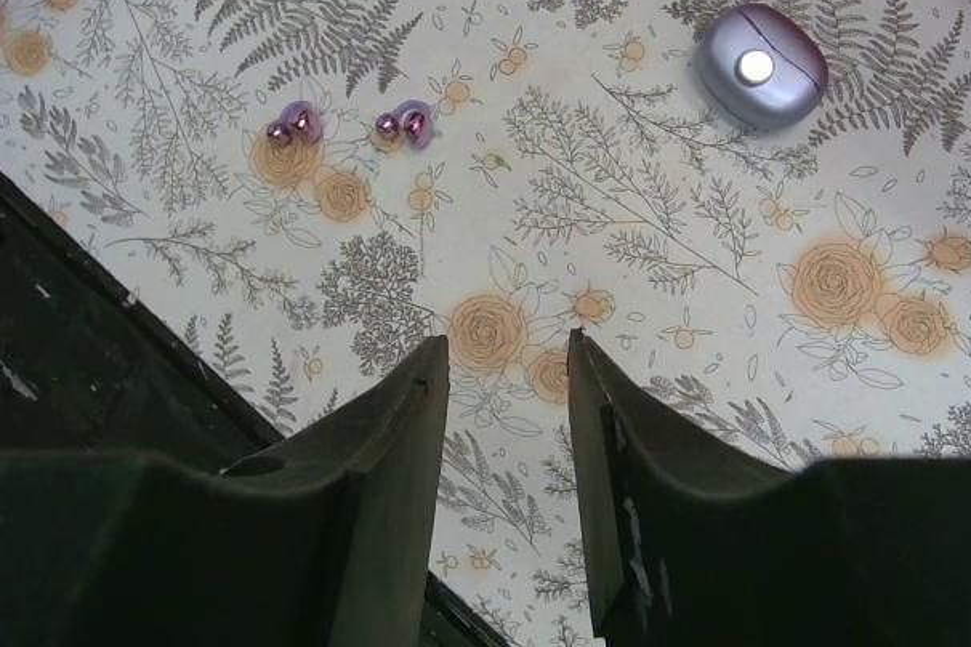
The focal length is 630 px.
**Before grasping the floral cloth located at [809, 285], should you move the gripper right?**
Yes.

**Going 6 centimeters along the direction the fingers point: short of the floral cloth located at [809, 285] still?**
Yes.

